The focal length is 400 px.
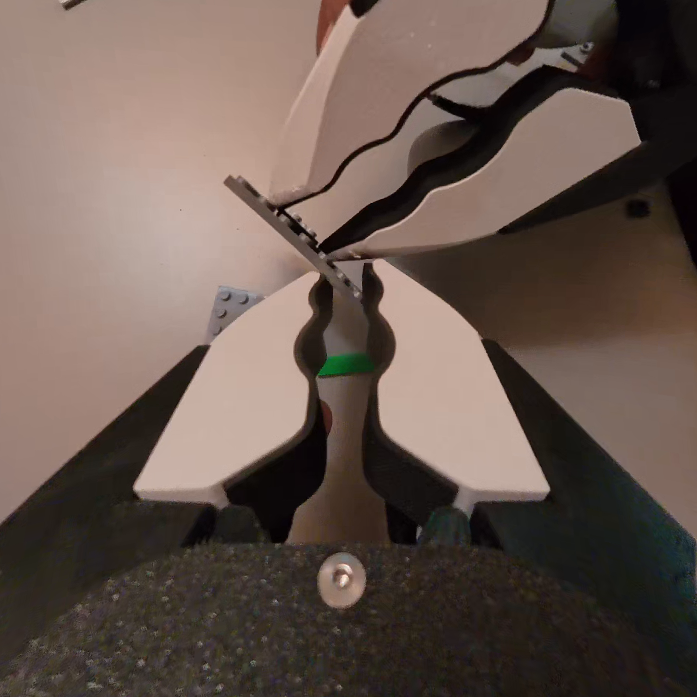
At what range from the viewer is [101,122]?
192 mm

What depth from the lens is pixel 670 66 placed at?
0.282 ft

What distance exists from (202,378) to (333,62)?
0.075m

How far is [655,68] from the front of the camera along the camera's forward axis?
8.5 cm

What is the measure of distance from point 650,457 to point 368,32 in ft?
0.644

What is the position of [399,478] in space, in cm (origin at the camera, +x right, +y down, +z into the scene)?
(0.9, 2.2, 7.2)

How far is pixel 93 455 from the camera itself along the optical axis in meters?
0.070

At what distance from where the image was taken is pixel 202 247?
0.187m

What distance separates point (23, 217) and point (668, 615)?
255 mm

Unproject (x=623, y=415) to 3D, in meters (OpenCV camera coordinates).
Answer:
(0.121, 0.027, 0.181)

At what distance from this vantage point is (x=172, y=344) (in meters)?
0.182

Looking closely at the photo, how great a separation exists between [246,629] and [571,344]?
179mm

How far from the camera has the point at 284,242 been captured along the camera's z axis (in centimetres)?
18.8

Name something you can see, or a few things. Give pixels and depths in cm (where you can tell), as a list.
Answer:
- thin grey studded lego plate (263, 209): 11.1 cm
- white table (24, 186): 18.8 cm
- blue-grey plate (227, 310)

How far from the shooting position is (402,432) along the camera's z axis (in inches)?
2.95
